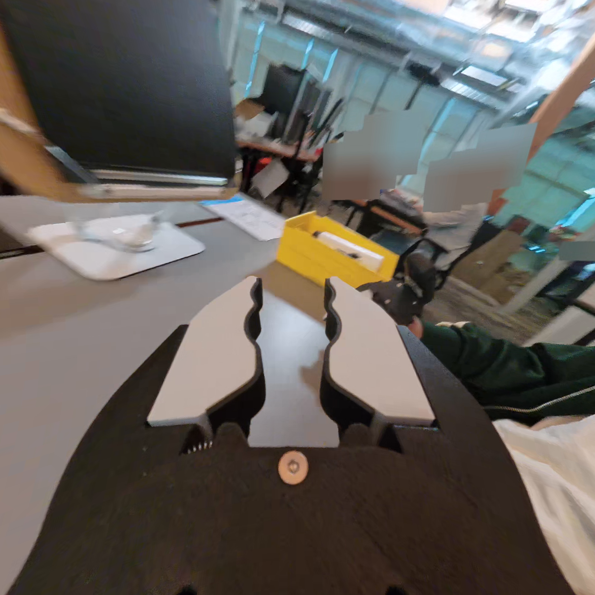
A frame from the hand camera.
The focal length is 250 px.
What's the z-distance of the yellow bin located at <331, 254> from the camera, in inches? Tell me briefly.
The yellow bin located at <331, 254> lies at roughly 21.9 inches from the camera.
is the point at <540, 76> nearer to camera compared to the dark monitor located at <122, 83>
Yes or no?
no
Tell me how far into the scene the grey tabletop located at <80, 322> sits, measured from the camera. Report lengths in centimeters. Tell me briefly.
From the lens, the grey tabletop located at <80, 322> is about 30.5 centimeters away.
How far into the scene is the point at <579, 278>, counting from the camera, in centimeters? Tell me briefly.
From where the picture was taken, the point at <579, 278> is about 331.2 centimeters away.
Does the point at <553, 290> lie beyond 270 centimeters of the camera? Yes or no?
yes
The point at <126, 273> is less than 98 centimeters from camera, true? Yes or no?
yes
